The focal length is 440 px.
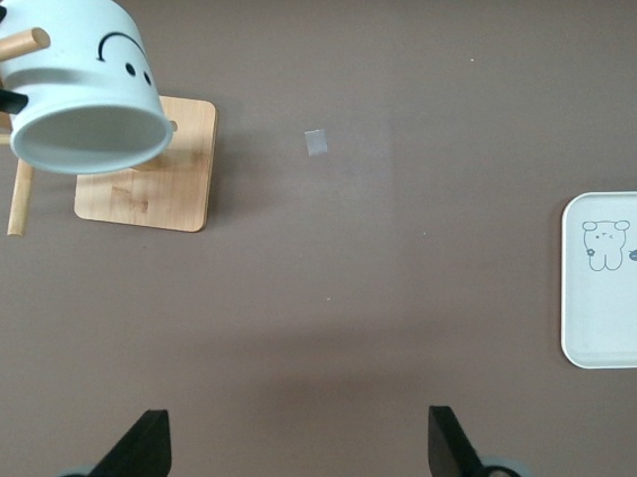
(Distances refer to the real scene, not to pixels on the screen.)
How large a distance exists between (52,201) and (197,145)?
0.198 metres

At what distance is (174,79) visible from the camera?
55.1 cm

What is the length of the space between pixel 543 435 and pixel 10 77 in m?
0.640

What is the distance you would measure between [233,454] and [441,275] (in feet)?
1.147

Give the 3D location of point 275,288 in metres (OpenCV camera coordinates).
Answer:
(-0.054, 0.063, 0.549)

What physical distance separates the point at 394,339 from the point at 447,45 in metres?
0.370

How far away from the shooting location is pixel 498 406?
0.541 metres

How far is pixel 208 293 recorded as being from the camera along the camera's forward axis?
55.2cm

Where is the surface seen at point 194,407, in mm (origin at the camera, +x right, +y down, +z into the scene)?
(-158, 215, 553)

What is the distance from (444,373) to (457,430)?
1.459ft

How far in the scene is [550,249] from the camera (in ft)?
1.764

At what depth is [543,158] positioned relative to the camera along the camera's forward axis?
537mm

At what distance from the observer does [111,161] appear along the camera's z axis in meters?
0.358

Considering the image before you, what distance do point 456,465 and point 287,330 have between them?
44.6 cm

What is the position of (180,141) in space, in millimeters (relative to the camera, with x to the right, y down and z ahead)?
(-169, -118, 546)

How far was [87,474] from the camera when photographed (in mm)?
113

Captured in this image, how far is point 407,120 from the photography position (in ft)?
1.779

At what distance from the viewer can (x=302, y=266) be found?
54.8cm
